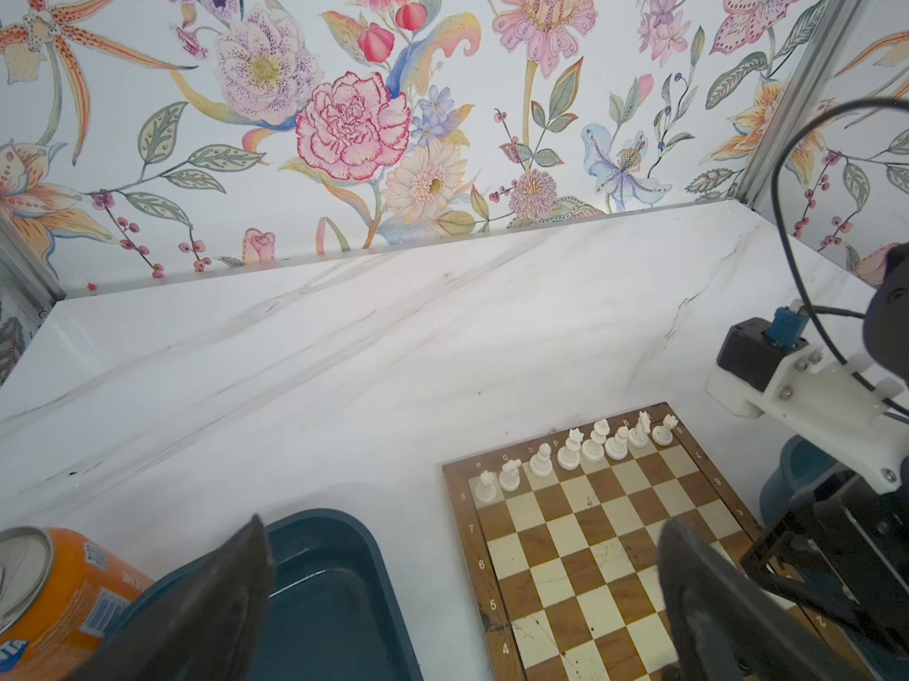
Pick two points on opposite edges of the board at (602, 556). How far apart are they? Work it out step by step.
Actual size ≈ 23.8 cm
Edge pixels: (474, 589), (754, 518)
Apparent size = √((754 - 474)² + (589 - 518)²) = 289 px
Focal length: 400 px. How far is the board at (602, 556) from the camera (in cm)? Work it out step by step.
Distance from the camera = focal length · actual size / apparent size = 400 · 23.8 / 289 = 32.9 cm
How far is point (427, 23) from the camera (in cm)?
50.2
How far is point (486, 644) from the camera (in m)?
0.269
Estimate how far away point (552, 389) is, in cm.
43.7
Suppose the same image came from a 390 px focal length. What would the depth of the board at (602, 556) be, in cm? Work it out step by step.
Distance from the camera = focal length · actual size / apparent size = 390 · 23.8 / 289 = 32.1 cm
